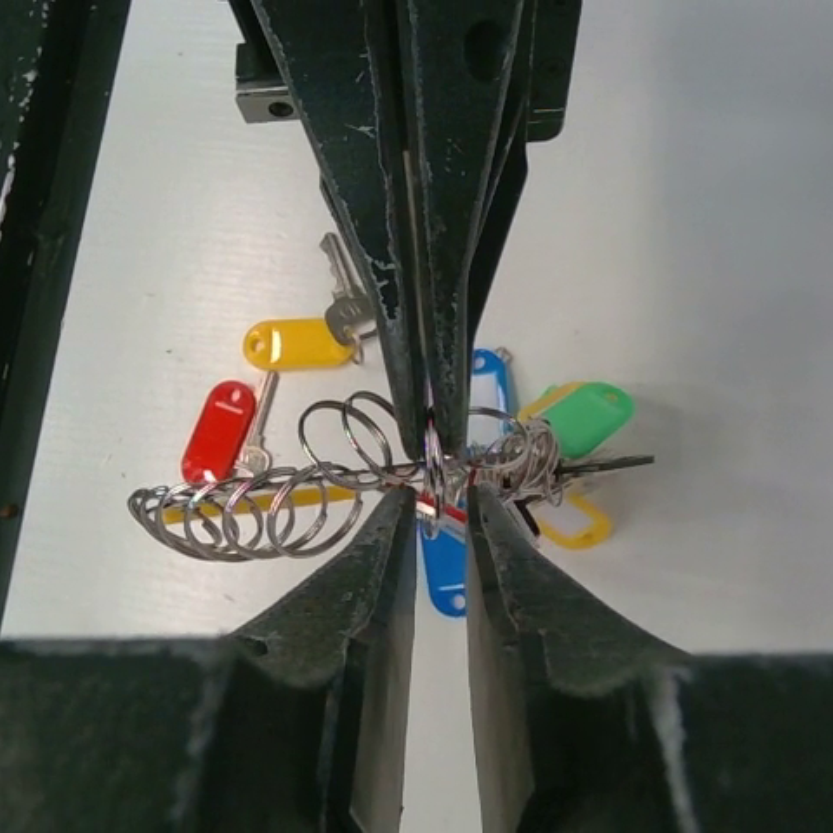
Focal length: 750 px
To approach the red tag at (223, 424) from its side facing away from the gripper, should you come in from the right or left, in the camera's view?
left
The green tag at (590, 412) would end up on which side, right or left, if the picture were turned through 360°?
right
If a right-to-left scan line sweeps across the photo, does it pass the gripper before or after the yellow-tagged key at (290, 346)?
before
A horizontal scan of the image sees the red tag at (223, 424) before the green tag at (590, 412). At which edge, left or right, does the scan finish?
right
